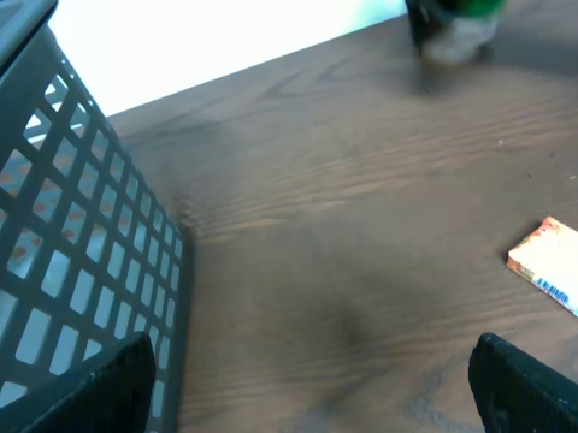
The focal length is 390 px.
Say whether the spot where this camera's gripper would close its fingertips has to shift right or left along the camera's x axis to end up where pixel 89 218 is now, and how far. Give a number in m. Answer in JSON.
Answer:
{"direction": "left", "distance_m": 0.134}

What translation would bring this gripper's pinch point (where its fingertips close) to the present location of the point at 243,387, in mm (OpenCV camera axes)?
(-43, 117, 249)

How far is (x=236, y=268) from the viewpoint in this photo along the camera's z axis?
421 mm

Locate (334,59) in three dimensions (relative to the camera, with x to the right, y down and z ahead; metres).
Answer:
(0.070, -0.241, 0.596)

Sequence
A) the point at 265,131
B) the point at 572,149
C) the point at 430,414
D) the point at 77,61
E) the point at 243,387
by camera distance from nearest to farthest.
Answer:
1. the point at 430,414
2. the point at 243,387
3. the point at 572,149
4. the point at 265,131
5. the point at 77,61

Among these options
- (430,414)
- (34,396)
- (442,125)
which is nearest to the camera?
(34,396)

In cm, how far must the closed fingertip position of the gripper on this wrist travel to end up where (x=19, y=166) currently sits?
20.3

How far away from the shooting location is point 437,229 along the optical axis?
378 millimetres

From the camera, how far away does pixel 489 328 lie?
31.1 centimetres

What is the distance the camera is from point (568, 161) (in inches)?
14.87

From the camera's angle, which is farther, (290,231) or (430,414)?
(290,231)

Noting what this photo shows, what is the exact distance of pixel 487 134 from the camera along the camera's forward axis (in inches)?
16.85

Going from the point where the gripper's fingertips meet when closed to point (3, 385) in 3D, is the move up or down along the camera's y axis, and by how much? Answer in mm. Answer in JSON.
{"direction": "down", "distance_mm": 41}

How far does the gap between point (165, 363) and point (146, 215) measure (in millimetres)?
125

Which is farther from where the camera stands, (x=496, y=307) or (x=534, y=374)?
(x=496, y=307)

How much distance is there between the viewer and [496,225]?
361 millimetres

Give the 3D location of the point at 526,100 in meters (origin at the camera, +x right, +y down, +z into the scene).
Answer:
(0.277, -0.136, 0.439)

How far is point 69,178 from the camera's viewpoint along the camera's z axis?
25.1cm

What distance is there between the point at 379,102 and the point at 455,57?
0.413 ft

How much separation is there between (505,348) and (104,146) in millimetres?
294

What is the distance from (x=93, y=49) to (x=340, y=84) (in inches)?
15.21

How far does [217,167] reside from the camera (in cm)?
52.5

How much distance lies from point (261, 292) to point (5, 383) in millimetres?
237

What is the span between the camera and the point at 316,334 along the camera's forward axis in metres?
0.353

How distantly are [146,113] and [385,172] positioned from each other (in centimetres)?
42.8

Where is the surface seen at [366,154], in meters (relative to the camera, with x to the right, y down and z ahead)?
(0.093, -0.074, 0.463)

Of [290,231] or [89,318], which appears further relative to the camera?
[290,231]
